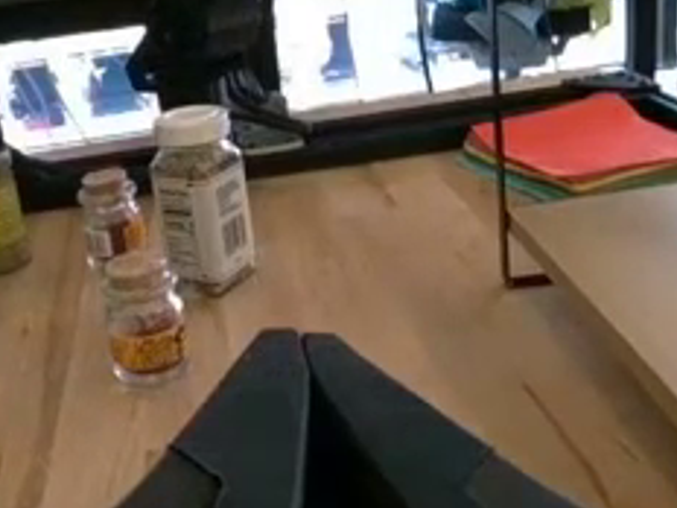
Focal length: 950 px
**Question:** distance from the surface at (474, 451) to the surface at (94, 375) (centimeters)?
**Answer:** ~44.1 centimeters

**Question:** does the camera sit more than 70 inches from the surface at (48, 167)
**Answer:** No

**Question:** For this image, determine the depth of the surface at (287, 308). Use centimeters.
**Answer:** ~54.7 centimeters

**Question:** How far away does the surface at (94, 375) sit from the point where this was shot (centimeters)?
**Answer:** ~49.3 centimeters

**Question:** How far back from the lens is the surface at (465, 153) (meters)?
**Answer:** ~0.745 meters

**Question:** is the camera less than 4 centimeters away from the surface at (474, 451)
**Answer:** No

